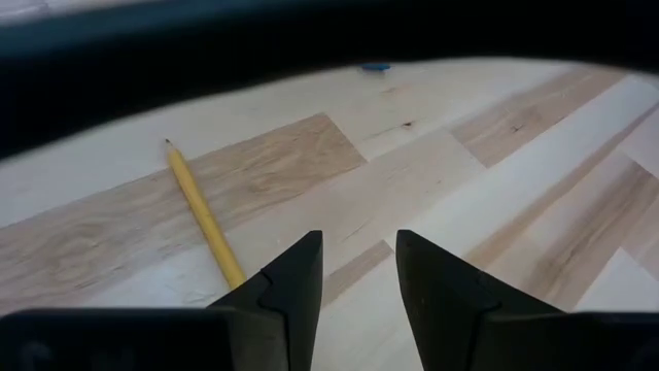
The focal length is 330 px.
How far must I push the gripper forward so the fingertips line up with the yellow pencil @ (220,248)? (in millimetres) 35 mm
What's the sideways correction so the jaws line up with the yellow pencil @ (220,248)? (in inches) left: 2.4 in
